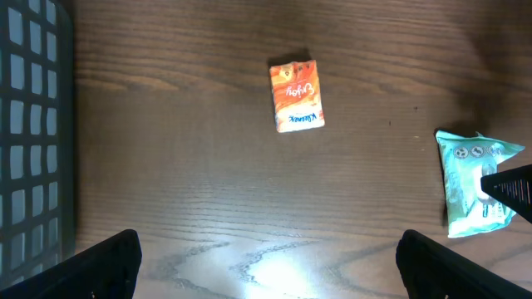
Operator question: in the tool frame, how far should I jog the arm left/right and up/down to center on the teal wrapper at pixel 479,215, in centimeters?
23.6 right / 12.5 down
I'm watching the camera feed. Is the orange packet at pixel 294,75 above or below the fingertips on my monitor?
above
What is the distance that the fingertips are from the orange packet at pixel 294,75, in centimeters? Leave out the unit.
23.2
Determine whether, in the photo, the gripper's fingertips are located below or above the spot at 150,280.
above
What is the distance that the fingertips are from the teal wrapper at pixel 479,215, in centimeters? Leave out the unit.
31.5
